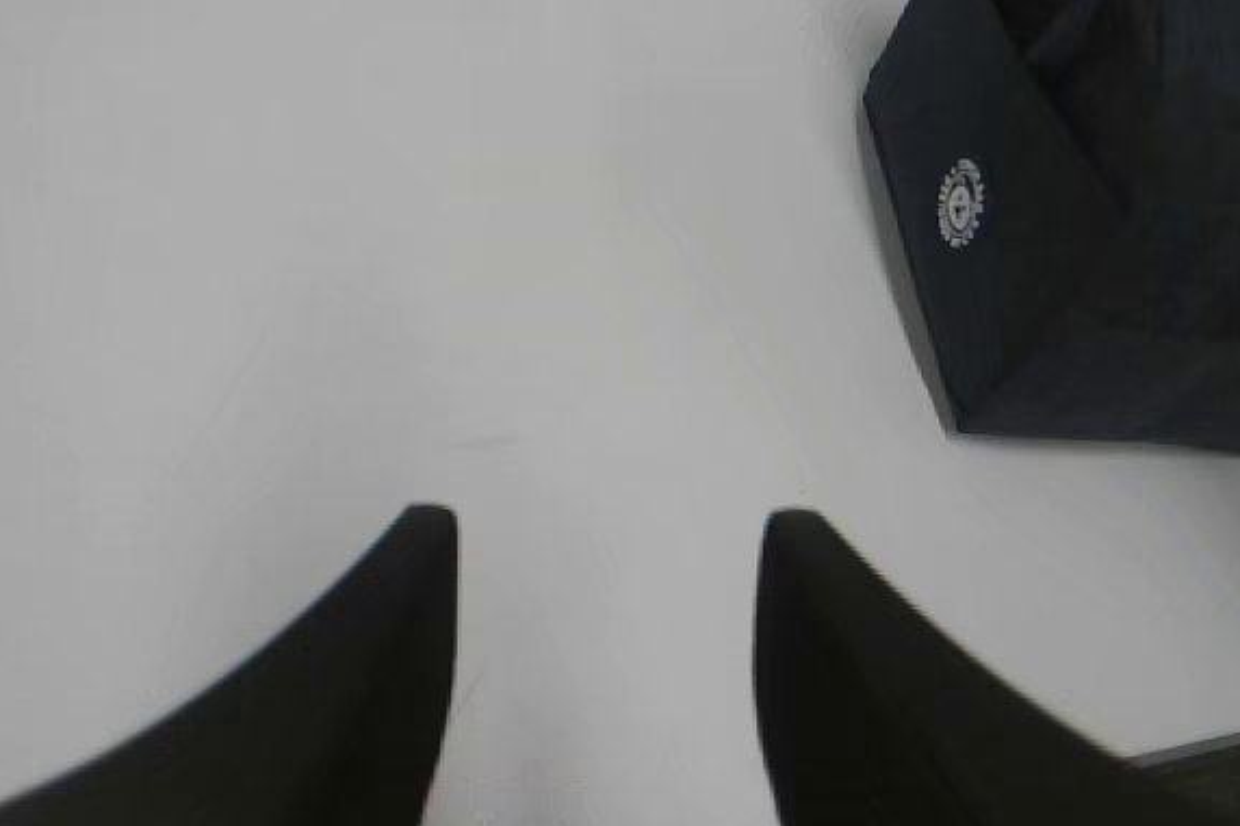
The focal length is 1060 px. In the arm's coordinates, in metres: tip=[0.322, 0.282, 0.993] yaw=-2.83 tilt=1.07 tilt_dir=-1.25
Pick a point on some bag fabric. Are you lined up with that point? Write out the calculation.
Bag fabric: pixel (1076, 85)
Where the gripper would land if lowered straight down: below the image
Error right in the image ≈ 0.158 m
Error up in the image ≈ 0.230 m
Image right, in the arm's axes = (cos(yaw), sin(yaw)) = (cos(-2.83), sin(-2.83)) = (-0.952, -0.307)
Image up, in the arm's axes = (-sin(yaw), cos(yaw)) = (0.307, -0.952)
Move = error right × image right + error up × image up = 0.158 × (-0.952, -0.307) + 0.230 × (0.307, -0.952) = (-0.080, -0.267) m
Goal = tip + move = (0.322, 0.282) + (-0.080, -0.267) = (0.242, 0.015) m
Length of the move = √((-0.080)² + (-0.267)²) = 0.279 m
Lined up (within 0.02 m)? 0.279 ≥ 0.02, so no
